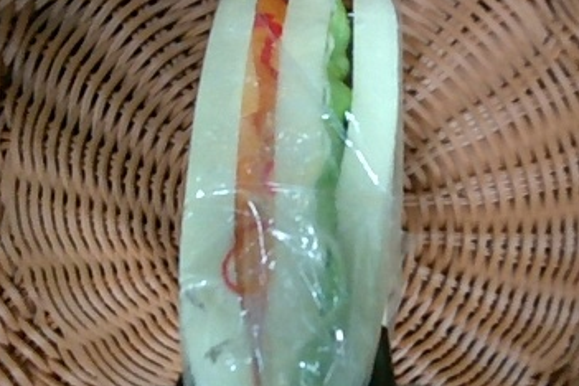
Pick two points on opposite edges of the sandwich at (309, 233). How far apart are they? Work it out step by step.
True span ≈ 4.7 cm
Endpoints: (182, 233), (400, 233)
Span in pixels = 400 − 182 = 218 px
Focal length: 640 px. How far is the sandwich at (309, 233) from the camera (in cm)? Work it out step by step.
Depth = focal length × true span ÷ span in pixels = 640 × 4.7 ÷ 218 = 13.8 cm
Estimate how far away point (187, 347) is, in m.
0.128
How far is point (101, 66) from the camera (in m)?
0.212
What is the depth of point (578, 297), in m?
0.220
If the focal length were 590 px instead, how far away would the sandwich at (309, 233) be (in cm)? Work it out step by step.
Depth = focal length × true span ÷ span in pixels = 590 × 4.7 ÷ 218 = 12.7 cm
